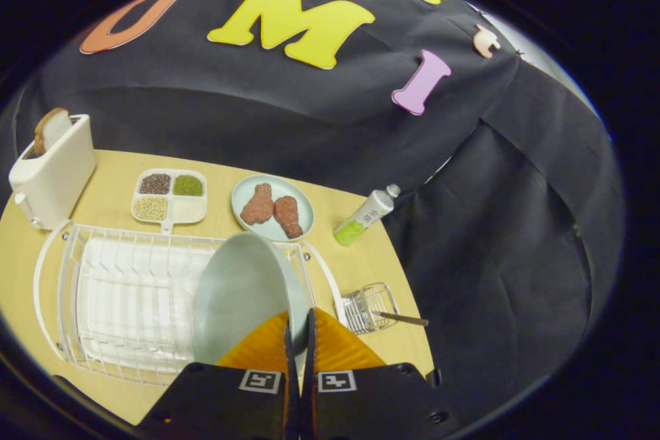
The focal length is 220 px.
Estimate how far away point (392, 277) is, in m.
0.566
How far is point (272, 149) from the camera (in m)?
0.633
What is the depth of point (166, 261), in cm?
32.4
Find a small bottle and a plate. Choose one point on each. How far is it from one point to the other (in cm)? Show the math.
Small bottle: at (377, 205), depth: about 43.6 cm
Plate: at (269, 229), depth: about 47.2 cm
Difference in the image plane: about 23.6 cm
Depth difference = 47.2 - 43.6 = 3.6 cm
Straight-line distance = sqrt(difference in the image plane^2 + depth difference^2) = sqrt(23.6^2 + 3.6^2) = 23.9 cm
